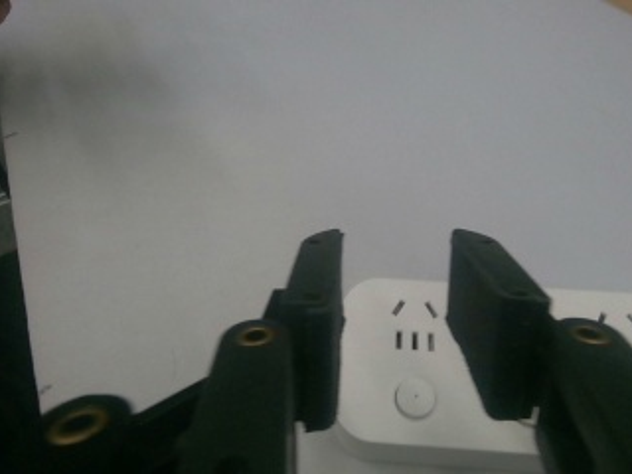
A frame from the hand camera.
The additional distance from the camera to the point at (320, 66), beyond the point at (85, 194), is 7.3 cm.
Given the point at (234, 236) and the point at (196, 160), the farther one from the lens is the point at (196, 160).
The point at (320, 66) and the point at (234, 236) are 17.6 cm apart.
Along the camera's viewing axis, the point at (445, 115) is 30.0 cm out.
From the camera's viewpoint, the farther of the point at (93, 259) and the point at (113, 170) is the point at (113, 170).
